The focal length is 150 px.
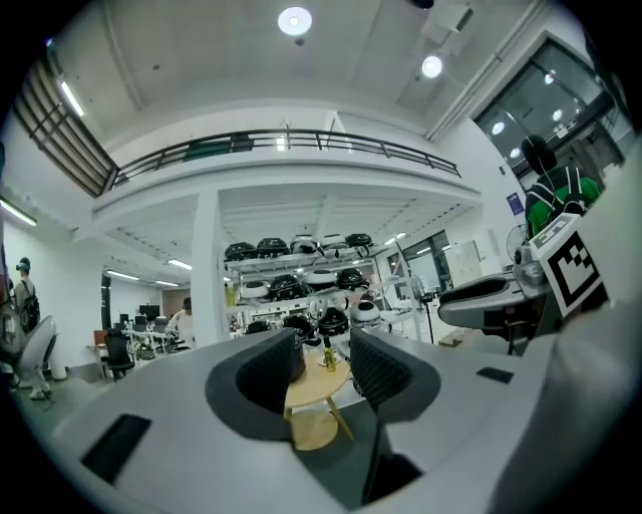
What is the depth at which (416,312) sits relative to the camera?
150.7 cm

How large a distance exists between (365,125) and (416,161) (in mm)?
1424

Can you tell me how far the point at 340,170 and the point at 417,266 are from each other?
524.1 cm

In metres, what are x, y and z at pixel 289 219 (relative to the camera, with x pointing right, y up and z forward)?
(-0.615, 0.667, 2.714)

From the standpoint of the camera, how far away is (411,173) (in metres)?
1.962

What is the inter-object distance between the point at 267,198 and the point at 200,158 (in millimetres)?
1300

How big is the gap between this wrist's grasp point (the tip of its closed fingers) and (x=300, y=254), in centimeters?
134.6

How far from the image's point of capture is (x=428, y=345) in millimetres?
66

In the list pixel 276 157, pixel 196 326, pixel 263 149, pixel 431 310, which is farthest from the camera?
pixel 431 310

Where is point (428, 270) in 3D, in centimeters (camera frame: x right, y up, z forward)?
(384.7, -55.0, 483.5)

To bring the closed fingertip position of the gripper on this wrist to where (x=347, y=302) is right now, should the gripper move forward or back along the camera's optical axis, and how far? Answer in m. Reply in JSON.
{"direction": "forward", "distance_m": 1.269}

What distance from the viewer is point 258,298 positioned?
128.8cm

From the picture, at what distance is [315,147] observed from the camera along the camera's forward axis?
80.88 inches

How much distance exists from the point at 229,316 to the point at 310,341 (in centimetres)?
79.6

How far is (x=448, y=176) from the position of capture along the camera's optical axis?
86.71 inches

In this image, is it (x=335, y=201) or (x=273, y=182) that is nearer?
(x=273, y=182)

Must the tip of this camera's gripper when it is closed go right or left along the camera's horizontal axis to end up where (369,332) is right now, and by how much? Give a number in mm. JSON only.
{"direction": "right", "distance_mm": 26}

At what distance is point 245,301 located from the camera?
1.243 metres

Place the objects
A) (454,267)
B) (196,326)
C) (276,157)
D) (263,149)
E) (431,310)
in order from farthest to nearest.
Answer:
(431,310) > (454,267) > (263,149) > (276,157) > (196,326)

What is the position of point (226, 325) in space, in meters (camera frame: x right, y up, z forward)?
(-0.847, -0.618, 1.128)

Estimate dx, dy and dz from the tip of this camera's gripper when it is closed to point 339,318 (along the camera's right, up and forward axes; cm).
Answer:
(15.7, -57.1, 131.2)

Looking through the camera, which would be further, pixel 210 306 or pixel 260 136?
pixel 260 136

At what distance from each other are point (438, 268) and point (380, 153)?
4.317 m

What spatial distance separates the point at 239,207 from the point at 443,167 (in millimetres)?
4450

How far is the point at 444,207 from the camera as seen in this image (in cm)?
325.1

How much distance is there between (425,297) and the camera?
2155mm

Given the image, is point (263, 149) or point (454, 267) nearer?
point (263, 149)
